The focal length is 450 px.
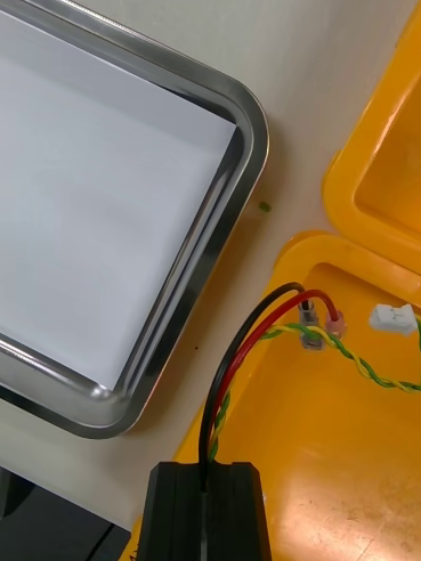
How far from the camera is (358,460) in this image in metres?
0.331

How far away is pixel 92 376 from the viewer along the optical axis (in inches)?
13.27

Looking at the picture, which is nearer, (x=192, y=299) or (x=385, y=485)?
(x=192, y=299)

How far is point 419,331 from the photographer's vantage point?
298 mm

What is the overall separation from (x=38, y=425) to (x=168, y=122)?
0.253 meters

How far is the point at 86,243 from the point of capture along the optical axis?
0.311 meters

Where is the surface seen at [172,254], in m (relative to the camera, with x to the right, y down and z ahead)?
(-0.026, -0.018, 0.307)

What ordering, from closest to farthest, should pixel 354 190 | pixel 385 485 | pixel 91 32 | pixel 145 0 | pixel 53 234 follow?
pixel 354 190 < pixel 91 32 < pixel 145 0 < pixel 53 234 < pixel 385 485

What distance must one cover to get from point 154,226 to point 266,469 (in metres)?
0.198

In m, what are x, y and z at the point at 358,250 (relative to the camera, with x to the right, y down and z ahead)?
(0.076, -0.016, 0.230)

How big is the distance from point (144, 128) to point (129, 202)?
0.162 ft

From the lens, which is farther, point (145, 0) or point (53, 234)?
point (53, 234)

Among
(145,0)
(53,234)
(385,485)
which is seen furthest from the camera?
(385,485)

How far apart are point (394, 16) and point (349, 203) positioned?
13.0 centimetres

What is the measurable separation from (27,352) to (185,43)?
0.244m

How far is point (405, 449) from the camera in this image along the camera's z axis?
32.5cm

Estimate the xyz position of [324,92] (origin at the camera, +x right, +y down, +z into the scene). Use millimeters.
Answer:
(71, -117, 274)

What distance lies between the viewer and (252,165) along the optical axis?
25.9 centimetres

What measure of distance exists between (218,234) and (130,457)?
198mm

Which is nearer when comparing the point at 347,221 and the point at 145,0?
the point at 347,221

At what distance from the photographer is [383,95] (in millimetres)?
209

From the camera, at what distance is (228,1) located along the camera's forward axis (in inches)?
10.48

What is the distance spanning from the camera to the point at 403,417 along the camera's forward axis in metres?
0.319
